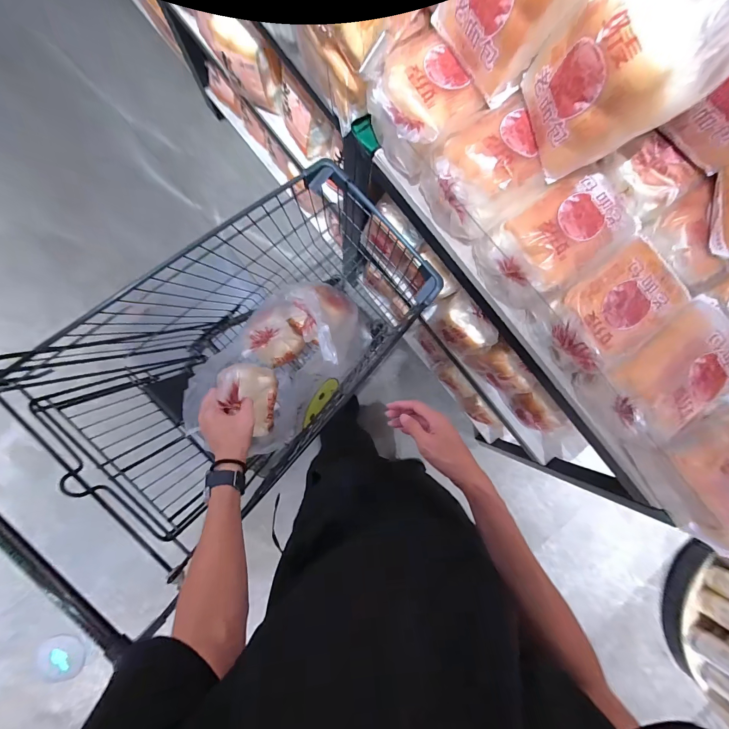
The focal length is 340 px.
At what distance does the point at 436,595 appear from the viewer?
423 mm

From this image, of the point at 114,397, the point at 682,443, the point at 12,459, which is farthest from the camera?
the point at 12,459

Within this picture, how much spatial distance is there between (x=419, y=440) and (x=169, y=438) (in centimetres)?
53.6

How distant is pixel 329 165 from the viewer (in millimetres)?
672

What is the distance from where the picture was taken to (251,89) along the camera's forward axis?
0.872m

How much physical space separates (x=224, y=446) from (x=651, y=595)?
1.977 metres

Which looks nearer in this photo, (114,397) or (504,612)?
(504,612)

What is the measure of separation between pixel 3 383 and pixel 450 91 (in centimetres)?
81.7

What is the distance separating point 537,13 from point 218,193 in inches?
55.54

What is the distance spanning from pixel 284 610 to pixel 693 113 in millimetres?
806

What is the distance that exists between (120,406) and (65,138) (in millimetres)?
1542

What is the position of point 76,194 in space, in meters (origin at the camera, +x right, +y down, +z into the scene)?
(-1.254, -0.736, 1.497)

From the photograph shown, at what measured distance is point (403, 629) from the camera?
1.306 ft

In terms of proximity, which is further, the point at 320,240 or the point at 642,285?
the point at 320,240

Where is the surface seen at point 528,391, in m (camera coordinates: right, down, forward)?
(0.384, 0.065, 0.796)

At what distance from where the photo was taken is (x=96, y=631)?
0.468 meters

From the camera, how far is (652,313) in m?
0.512

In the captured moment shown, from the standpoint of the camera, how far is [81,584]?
133.3 cm

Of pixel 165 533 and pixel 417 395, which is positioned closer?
pixel 165 533

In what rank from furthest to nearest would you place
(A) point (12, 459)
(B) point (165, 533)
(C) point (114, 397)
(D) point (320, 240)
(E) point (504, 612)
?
(A) point (12, 459) > (D) point (320, 240) > (C) point (114, 397) > (B) point (165, 533) > (E) point (504, 612)

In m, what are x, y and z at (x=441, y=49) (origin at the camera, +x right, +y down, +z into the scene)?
(0.108, -0.442, 0.498)

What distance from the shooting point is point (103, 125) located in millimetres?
1467

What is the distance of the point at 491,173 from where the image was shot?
1.579ft
